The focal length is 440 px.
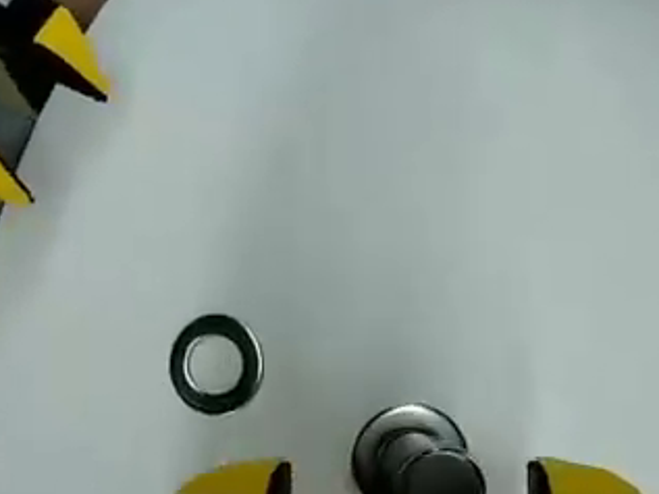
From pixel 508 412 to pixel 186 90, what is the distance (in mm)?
202

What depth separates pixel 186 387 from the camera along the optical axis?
148mm

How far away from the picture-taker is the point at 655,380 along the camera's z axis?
0.13 m

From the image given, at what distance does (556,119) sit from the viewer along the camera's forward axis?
0.594ft

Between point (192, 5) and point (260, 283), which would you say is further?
point (192, 5)

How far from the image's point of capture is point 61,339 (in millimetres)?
159

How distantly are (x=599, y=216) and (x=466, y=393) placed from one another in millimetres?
96

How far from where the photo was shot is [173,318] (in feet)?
0.52

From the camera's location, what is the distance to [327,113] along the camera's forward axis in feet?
0.62

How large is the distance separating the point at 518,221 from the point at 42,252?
0.21 meters

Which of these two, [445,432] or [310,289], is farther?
[310,289]

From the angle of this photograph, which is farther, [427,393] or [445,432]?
[427,393]

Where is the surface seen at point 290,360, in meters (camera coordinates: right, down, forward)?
(-0.014, 0.039, 0.150)

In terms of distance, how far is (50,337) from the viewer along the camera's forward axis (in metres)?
0.16

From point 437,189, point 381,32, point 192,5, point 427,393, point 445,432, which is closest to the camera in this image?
point 445,432

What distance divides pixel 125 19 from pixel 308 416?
258 mm

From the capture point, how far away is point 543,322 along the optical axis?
0.484ft

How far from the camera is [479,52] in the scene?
19.9 centimetres

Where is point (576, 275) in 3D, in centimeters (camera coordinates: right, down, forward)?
(9.7, 1.0, 15.3)

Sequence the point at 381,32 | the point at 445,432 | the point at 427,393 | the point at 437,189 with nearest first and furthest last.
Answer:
the point at 445,432 < the point at 427,393 < the point at 437,189 < the point at 381,32

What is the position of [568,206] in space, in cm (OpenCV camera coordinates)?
(9.9, -1.8, 16.4)

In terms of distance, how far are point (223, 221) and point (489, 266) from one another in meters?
0.10

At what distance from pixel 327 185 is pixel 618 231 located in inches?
4.95
